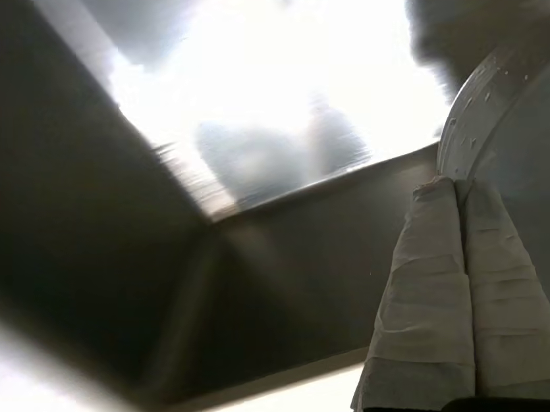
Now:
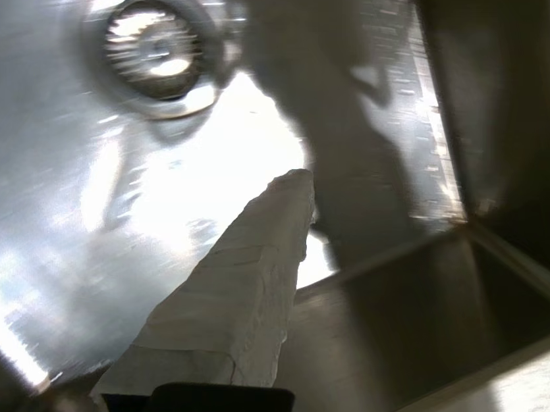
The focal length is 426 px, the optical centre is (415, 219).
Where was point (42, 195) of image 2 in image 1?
[191, 8]
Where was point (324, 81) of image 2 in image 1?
out of view
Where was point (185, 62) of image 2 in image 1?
out of view
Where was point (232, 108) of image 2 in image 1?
out of view
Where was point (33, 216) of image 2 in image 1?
[185, 33]
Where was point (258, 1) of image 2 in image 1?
out of view
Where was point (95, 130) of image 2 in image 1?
out of view
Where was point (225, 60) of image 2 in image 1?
out of view
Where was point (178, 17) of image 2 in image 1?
out of view
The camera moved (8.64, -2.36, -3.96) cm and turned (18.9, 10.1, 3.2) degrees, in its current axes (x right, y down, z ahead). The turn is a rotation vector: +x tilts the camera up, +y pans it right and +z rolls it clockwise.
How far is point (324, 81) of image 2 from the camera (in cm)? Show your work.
Same point in image 1: out of view, so can't triangulate
Estimated depth ≈ 41.5 cm
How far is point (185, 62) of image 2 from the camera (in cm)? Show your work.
Same point in image 1: out of view, so can't triangulate
Estimated depth ≈ 37.4 cm
